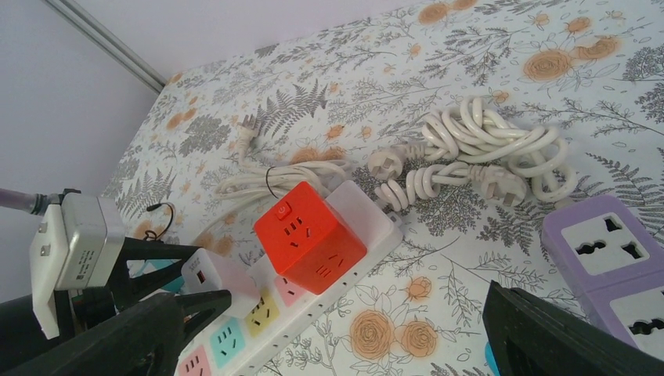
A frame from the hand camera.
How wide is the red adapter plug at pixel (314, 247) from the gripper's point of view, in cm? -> about 7.9 cm
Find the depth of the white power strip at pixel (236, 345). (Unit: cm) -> about 30.2 cm
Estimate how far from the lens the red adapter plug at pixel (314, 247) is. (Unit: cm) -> about 24.2 cm
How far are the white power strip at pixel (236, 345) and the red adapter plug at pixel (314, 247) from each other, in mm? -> about 138 mm
